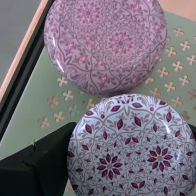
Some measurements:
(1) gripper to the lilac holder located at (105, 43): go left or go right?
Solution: left
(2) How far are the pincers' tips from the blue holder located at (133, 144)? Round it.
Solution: 3 cm
